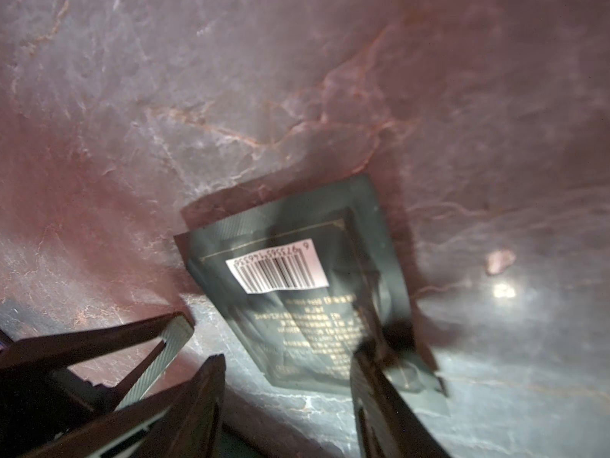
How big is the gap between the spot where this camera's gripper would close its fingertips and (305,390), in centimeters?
4.2

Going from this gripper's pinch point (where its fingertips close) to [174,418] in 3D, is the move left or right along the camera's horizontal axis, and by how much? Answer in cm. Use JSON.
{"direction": "left", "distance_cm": 2.6}

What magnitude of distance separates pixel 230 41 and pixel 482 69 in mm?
60

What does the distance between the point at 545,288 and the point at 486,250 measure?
0.054 feet

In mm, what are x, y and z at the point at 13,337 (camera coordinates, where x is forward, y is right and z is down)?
(332, -416, 144)

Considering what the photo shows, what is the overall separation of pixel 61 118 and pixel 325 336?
143 millimetres

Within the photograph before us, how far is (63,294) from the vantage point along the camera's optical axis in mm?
191

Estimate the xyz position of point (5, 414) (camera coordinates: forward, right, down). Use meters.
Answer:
(0.104, -0.134, 0.077)

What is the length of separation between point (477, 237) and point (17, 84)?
189mm

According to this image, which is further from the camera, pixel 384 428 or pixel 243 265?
pixel 243 265

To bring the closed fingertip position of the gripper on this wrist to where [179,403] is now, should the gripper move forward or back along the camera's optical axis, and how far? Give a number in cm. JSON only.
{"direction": "back", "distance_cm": 2.8}

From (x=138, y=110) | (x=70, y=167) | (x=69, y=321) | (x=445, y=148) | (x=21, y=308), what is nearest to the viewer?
(x=445, y=148)

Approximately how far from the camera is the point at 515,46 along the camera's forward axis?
0.05 metres

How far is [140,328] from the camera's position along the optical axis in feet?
0.42

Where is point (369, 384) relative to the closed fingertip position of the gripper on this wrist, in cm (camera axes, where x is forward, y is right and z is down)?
(-1.6, 2.7, -0.6)

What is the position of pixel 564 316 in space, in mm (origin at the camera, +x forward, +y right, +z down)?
(72, 66, 21)

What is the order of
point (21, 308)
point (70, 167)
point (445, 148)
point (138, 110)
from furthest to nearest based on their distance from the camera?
1. point (21, 308)
2. point (70, 167)
3. point (138, 110)
4. point (445, 148)

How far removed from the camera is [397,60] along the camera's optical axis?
2.31 inches

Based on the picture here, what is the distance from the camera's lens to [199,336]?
14.3cm

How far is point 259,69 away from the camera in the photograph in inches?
2.70

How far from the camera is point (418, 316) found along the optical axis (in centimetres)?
8.8

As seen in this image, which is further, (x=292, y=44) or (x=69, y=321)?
(x=69, y=321)

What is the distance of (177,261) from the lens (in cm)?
11.9

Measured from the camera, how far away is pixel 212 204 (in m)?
0.10

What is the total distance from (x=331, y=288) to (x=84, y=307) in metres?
0.21

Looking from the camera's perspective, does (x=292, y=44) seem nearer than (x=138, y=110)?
Yes

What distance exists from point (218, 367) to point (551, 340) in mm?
98
